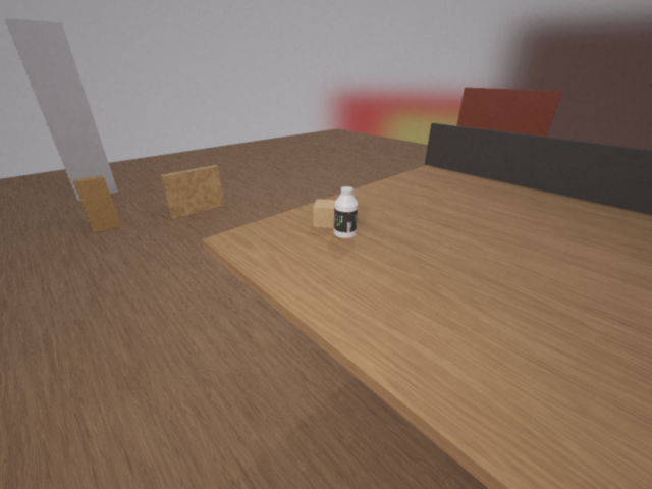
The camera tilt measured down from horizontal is 29 deg.
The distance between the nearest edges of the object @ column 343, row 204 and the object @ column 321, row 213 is 0.011 m.
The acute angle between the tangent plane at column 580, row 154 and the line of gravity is 0 deg.
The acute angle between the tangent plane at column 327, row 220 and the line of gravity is 0 deg.
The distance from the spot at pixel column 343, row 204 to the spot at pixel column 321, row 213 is 0.096 m.
